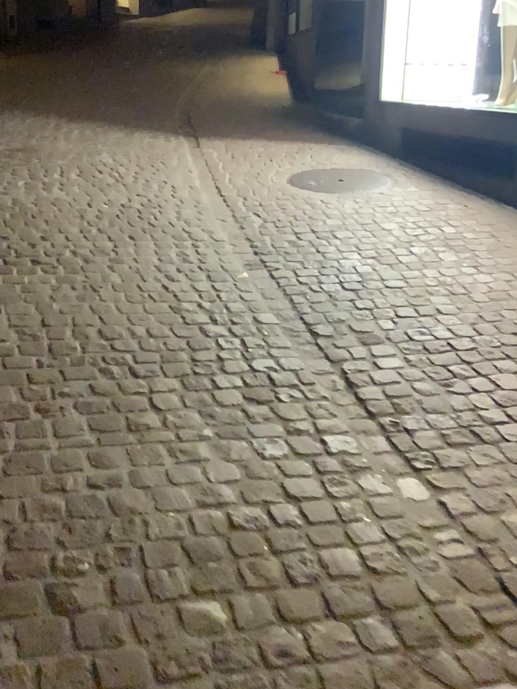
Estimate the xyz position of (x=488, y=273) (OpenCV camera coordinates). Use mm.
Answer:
(1072, -332, 3829)

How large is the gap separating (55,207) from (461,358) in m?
2.35

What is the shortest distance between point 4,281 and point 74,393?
0.96 m

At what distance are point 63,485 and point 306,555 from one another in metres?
0.64

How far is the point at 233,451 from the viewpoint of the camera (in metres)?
2.38

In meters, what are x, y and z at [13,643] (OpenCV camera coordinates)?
(-0.48, 0.58, 1.64)

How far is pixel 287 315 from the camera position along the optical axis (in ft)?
10.9

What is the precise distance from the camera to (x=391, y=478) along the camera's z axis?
232 centimetres

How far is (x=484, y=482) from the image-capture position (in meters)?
2.33

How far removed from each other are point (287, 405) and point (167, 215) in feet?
6.76

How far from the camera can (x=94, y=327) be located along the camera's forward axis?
302cm

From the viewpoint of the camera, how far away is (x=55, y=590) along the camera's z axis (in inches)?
70.1

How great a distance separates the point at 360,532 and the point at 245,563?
1.07 ft

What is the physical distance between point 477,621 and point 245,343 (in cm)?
145

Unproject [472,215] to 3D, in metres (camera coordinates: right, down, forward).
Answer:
(1.23, -0.74, 4.68)

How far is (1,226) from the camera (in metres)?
3.93

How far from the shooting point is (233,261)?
3854 mm

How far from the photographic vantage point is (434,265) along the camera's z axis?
3.91 metres
